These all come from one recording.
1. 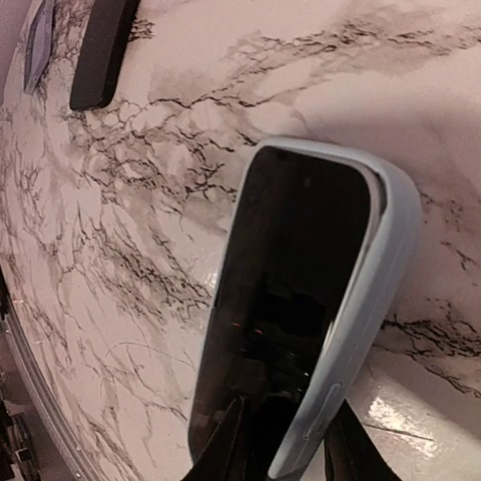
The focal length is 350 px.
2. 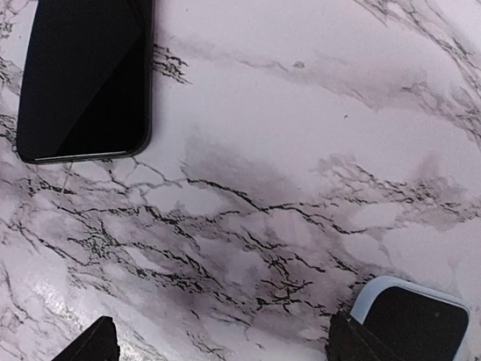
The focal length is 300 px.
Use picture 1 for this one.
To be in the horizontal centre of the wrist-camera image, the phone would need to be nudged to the left.
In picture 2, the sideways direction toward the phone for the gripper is left.
